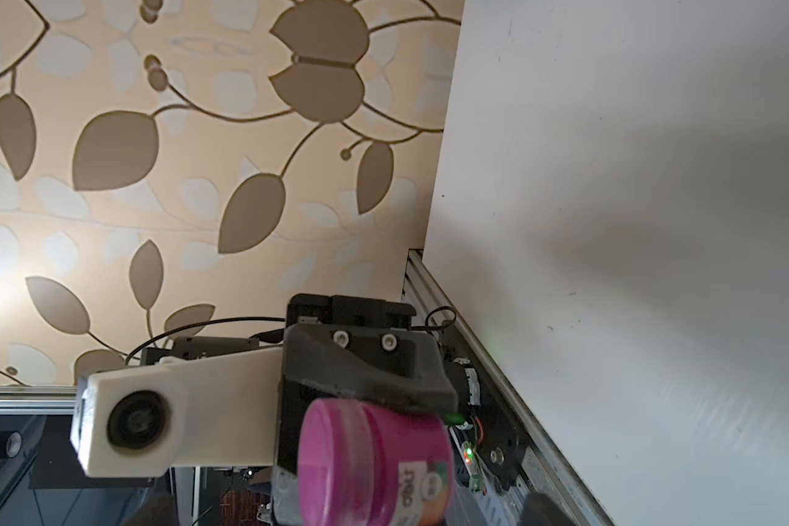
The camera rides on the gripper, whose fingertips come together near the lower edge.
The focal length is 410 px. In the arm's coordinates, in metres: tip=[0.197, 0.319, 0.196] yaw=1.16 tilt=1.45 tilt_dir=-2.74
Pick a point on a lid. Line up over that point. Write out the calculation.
Lid: at (334, 464)
Spot straight below the gripper: (394, 523)
Offset right in the image ≈ -0.001 m
Offset up in the image ≈ 0.012 m
Image right, in the arm's axes = (cos(yaw), sin(yaw)) = (cos(1.16), sin(1.16)) = (0.399, 0.917)
Image up, in the arm's axes = (-sin(yaw), cos(yaw)) = (-0.917, 0.399)
Move = offset right × image right + offset up × image up = -0.001 × (0.399, 0.917) + 0.012 × (-0.917, 0.399) = (-0.011, 0.004) m
New position = tip + move = (0.197, 0.319) + (-0.011, 0.004) = (0.186, 0.323) m
Length of the move = √((-0.011)² + 0.004²) = 0.012 m
Already lined up (within 0.02 m)? 0.012 < 0.02, so yes
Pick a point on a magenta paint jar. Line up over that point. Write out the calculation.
Magenta paint jar: at (375, 456)
Spot straight below the gripper: (394, 523)
Offset right in the image ≈ -0.001 m
Offset up in the image ≈ 0.014 m
Image right, in the arm's axes = (cos(yaw), sin(yaw)) = (cos(1.16), sin(1.16)) = (0.399, 0.917)
Image up, in the arm's axes = (-sin(yaw), cos(yaw)) = (-0.917, 0.399)
Move = offset right × image right + offset up × image up = -0.001 × (0.399, 0.917) + 0.014 × (-0.917, 0.399) = (-0.013, 0.005) m
New position = tip + move = (0.197, 0.319) + (-0.013, 0.005) = (0.184, 0.324) m
Length of the move = √((-0.013)² + 0.005²) = 0.014 m
Already lined up (within 0.02 m)? 0.014 < 0.02, so yes
